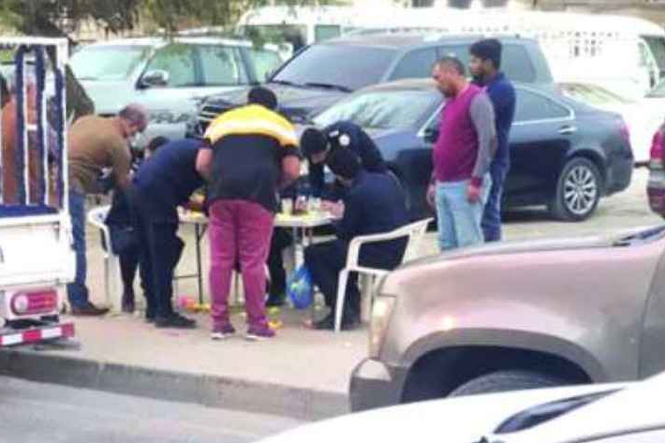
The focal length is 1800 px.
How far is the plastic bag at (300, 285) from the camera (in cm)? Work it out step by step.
Opposite edges: (301, 261), (300, 310)
Actual span: about 34.2 cm
Apparent span = sqrt((301 - 300)^2 + (310 - 261)^2) = 49 px
Distance from the camera = focal length * actual span / apparent span = 1800 * 34.2 / 49 = 1256.3 cm
